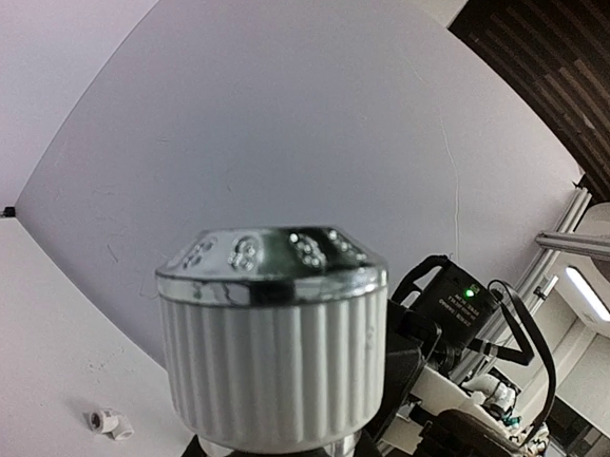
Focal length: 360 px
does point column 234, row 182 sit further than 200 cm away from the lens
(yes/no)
no
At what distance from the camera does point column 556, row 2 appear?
approximately 122.9 cm
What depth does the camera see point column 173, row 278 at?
approximately 6.2 cm
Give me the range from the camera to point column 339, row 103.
approximately 68.6 cm
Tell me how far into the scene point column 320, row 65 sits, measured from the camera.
approximately 67.9 cm
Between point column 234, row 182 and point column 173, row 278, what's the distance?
approximately 65.4 cm
